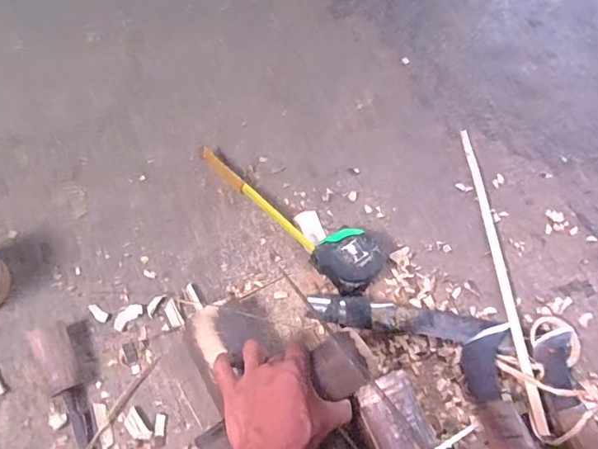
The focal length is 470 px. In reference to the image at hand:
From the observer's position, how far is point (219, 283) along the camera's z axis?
0.620 m

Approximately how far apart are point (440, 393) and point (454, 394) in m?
0.017

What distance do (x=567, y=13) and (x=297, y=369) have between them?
782mm

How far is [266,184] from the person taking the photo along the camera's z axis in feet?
2.259

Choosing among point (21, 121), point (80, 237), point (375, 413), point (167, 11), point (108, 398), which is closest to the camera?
point (375, 413)

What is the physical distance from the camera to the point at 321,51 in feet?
2.614

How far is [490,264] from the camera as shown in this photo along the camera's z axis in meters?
0.639

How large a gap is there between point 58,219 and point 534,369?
64.6 cm

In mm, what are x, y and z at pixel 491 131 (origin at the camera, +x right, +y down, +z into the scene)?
(296, -143, 730)

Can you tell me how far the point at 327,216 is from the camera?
0.668m

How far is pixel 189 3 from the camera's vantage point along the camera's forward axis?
82.1 cm

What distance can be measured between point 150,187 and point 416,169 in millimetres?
392

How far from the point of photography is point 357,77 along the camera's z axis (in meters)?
0.776

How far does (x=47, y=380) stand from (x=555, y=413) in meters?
0.589

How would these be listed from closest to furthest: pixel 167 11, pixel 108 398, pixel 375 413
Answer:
1. pixel 375 413
2. pixel 108 398
3. pixel 167 11

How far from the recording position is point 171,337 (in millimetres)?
591

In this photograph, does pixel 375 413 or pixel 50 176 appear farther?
pixel 50 176

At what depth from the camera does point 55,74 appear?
74.9 centimetres

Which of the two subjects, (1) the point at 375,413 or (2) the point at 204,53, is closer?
(1) the point at 375,413

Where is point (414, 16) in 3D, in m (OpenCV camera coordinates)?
(0.202, -0.365, 0.830)

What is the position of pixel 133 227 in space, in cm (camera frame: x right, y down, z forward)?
(-23.0, 0.4, 65.4)

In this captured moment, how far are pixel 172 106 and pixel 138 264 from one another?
261 millimetres

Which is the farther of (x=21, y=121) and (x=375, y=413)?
(x=21, y=121)
